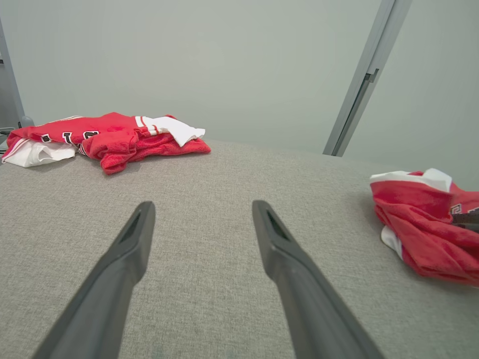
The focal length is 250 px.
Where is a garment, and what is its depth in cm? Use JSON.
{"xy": [117, 138], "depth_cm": 30.6}
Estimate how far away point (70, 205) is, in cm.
26.4
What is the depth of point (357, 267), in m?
0.225
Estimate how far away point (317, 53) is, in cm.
61.4
